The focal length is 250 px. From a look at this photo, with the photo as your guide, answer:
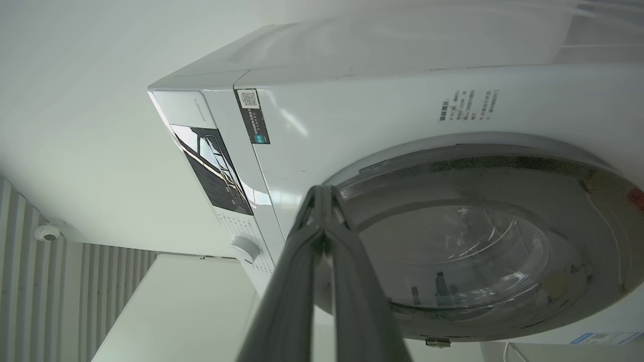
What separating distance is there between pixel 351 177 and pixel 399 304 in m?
0.370

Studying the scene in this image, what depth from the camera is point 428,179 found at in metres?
0.240

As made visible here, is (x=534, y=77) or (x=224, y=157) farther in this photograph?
(x=224, y=157)

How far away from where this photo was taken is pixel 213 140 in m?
0.318

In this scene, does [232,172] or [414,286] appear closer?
[232,172]

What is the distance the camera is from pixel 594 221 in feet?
0.844

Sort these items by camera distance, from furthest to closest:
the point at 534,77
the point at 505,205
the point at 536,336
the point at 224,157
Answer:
the point at 536,336
the point at 224,157
the point at 505,205
the point at 534,77

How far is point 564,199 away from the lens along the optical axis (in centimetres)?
24.3

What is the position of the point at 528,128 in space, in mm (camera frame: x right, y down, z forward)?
(204, -48, 236)

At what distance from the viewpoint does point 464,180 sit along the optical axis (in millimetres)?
239

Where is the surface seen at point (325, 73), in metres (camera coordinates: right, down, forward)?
(0.006, -0.108, 0.253)

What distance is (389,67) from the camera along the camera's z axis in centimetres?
24.1

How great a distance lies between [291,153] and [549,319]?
1.683 ft

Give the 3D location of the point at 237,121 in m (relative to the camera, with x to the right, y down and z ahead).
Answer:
(-0.095, -0.066, 0.287)

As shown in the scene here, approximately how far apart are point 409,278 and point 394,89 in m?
0.416

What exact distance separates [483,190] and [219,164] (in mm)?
322

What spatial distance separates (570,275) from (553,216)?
15.0 centimetres

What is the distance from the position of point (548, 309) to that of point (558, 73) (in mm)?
396

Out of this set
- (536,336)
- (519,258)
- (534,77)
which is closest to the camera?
(534,77)

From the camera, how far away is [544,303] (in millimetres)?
386

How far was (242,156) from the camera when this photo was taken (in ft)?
1.058

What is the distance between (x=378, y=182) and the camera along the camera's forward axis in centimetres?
25.2

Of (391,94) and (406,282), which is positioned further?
(406,282)
